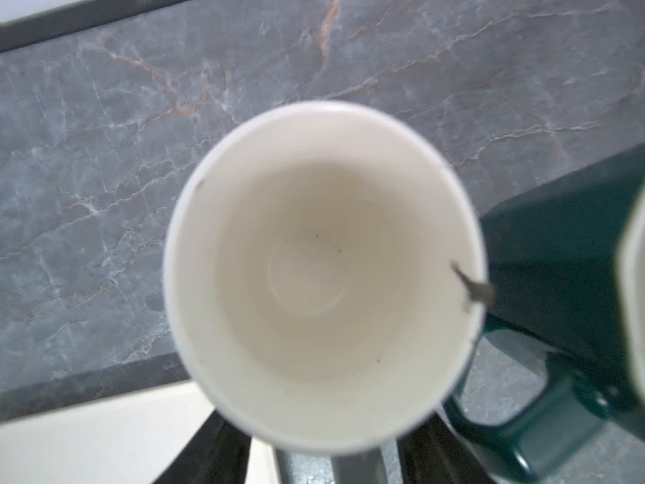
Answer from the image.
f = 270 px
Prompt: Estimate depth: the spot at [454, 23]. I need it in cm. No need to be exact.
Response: Roughly 18 cm.

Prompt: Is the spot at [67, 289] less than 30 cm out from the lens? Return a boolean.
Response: true

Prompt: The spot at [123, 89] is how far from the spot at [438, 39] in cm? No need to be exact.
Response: About 21 cm, straight-line.

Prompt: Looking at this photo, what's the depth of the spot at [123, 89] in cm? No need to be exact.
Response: It's roughly 18 cm from the lens.

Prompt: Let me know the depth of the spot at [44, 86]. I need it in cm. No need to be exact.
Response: It's roughly 19 cm from the lens.

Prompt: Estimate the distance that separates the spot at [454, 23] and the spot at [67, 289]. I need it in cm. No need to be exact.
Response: Approximately 30 cm.

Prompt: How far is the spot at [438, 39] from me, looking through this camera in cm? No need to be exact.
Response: The spot at [438, 39] sits about 18 cm away.

